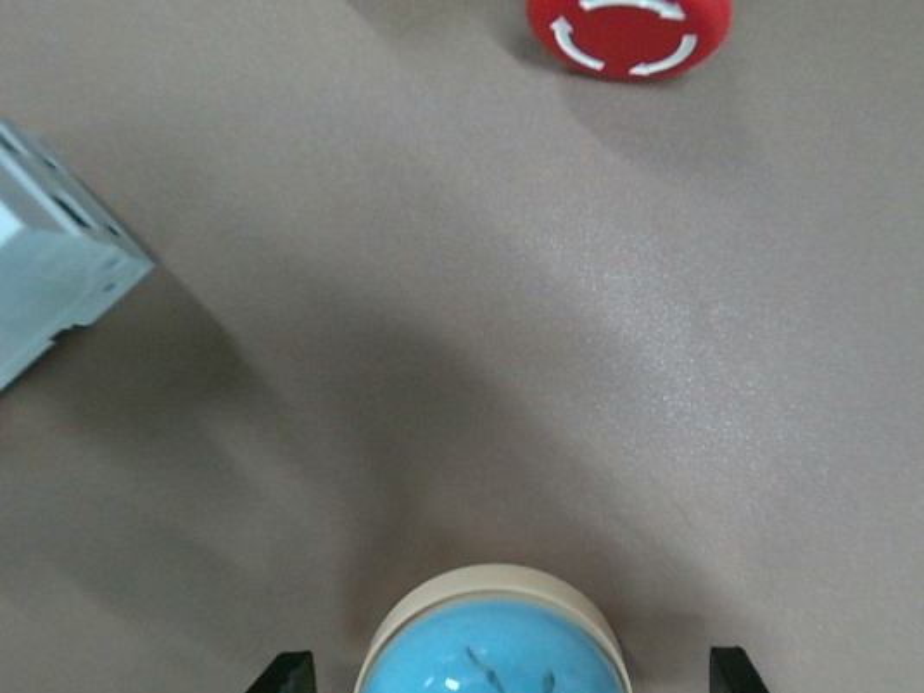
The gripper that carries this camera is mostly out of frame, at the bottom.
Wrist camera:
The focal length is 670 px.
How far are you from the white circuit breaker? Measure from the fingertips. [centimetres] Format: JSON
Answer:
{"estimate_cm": 12.5}
